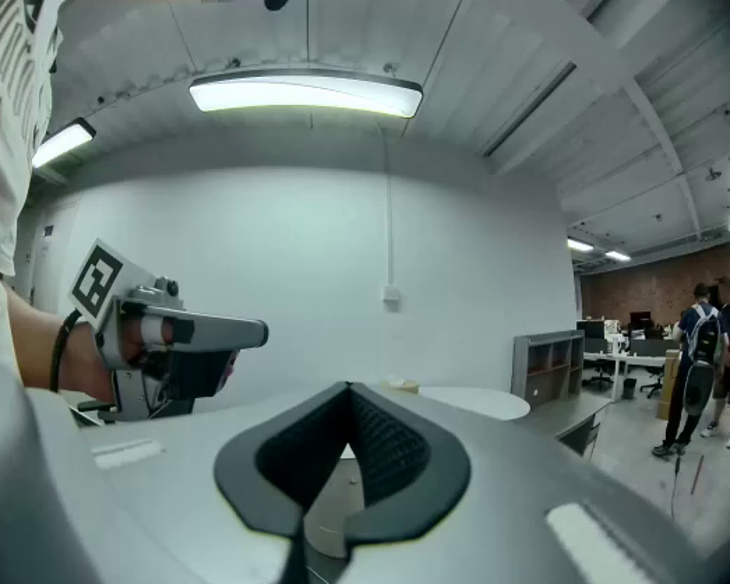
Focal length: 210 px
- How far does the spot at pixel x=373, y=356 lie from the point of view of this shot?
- Close to 125.5 cm.
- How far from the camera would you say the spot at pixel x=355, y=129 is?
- Estimated at 137.0 cm.
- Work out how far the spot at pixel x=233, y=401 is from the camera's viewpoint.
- The spot at pixel x=233, y=401 sits about 110.1 cm away.
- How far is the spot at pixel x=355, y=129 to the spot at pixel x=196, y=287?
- They're about 160.7 cm apart.
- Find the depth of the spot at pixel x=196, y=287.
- Roughly 111.0 cm from the viewpoint.
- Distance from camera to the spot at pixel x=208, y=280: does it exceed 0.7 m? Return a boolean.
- true
